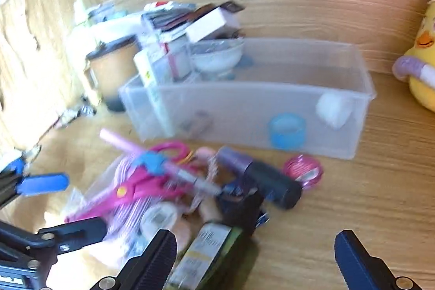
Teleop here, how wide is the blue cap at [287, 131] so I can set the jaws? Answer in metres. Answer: 0.035
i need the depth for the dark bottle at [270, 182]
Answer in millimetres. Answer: 183
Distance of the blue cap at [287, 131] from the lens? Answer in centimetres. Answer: 22.2
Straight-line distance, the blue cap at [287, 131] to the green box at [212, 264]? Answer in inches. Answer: 5.6
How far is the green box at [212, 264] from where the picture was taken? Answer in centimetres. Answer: 12.1
